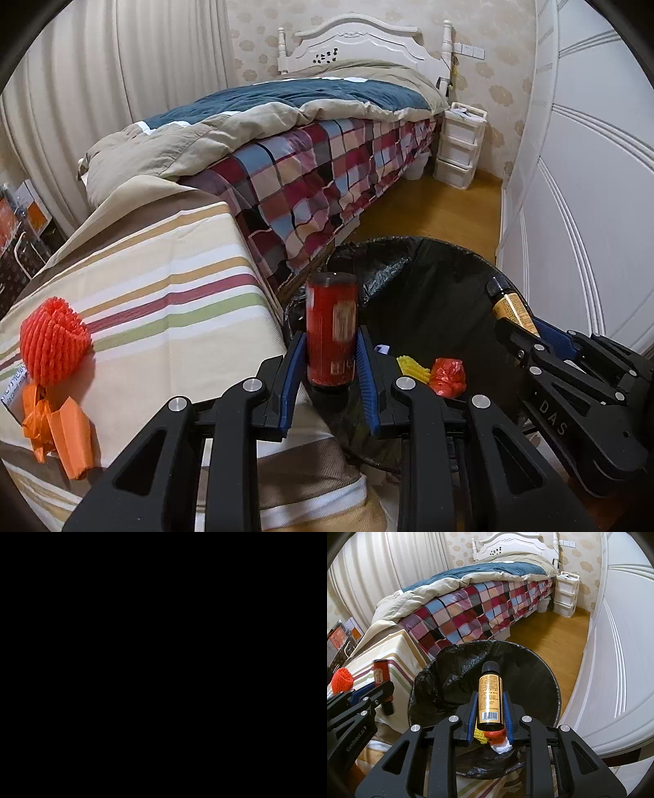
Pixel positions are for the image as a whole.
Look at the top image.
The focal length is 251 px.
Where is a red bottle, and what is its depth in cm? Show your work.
Pixel: (330, 327)
Edges: (330, 387), (332, 273)
Apparent size = sqrt((332 - 330)^2 + (387 - 273)^2) = 114 px
Actual size: about 5.2 cm
Depth = focal length * actual size / apparent size = 251 * 5.2 / 114 = 11.4 cm
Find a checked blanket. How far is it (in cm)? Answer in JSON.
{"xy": [327, 176], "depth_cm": 63.0}
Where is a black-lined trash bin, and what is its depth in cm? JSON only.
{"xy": [429, 282], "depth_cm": 30.9}
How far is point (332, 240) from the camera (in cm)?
77.4
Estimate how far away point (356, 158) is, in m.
0.717
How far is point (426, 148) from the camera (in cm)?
135.1
